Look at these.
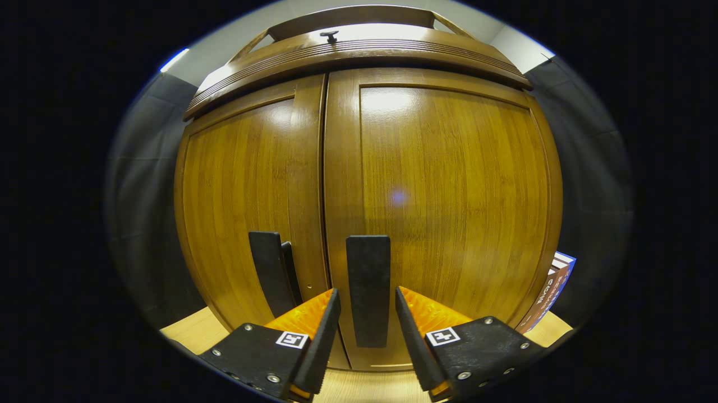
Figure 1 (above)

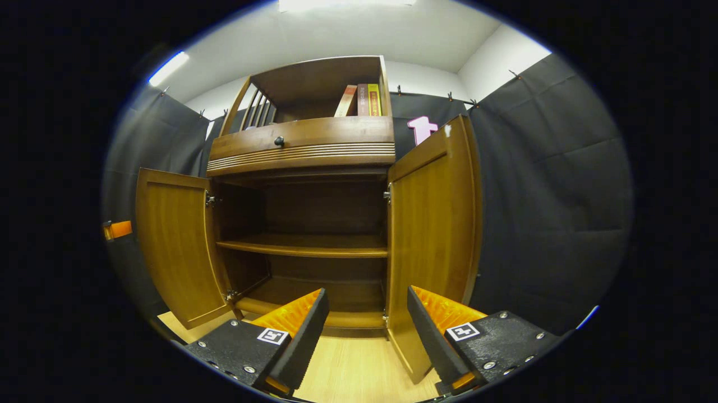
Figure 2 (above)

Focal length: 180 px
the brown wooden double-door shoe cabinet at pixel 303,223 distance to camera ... 80.5 cm
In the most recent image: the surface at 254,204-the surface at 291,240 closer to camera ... The surface at 291,240
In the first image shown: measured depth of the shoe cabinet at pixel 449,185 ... 14.6 cm
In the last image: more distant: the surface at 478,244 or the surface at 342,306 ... The surface at 342,306
